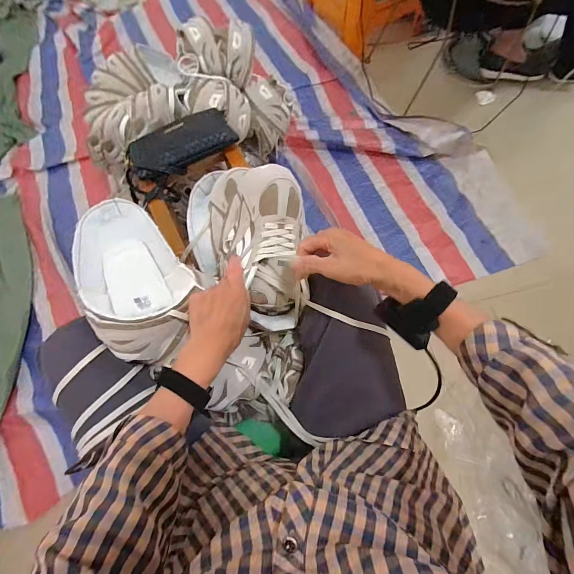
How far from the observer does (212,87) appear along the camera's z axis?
0.714 metres

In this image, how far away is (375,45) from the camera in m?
1.122

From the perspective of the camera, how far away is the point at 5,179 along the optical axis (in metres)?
1.003

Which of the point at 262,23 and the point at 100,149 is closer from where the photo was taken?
the point at 100,149

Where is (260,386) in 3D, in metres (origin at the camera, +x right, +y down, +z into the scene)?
(-0.040, 0.148, 0.453)

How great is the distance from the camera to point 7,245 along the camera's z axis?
0.917 m

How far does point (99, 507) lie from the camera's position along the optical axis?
0.841 ft

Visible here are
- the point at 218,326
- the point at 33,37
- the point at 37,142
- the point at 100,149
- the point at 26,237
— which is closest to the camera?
the point at 218,326

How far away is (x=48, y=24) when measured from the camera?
1225mm

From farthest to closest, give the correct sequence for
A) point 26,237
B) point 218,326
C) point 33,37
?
point 33,37
point 26,237
point 218,326

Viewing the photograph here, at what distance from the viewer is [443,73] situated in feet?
3.735

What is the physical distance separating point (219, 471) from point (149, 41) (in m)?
1.639

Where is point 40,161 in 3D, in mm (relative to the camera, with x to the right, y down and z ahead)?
(-840, -427, 1038)

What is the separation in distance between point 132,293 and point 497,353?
18.69 inches

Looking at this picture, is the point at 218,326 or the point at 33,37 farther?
the point at 33,37

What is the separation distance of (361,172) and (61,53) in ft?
4.106

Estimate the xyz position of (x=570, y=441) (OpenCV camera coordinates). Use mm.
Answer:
(200, 109, 215)

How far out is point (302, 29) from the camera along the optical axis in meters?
1.212

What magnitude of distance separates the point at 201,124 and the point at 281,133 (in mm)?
257

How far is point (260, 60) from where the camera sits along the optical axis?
1.171 metres

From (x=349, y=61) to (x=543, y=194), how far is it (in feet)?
2.669

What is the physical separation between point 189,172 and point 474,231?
0.807 meters

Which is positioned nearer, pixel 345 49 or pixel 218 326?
pixel 218 326
